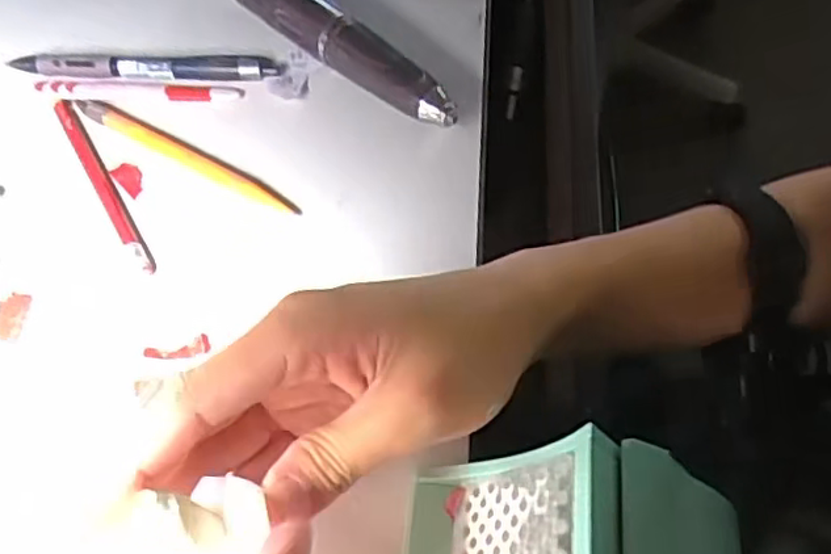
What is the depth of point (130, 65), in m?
0.39
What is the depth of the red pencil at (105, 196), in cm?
36.5
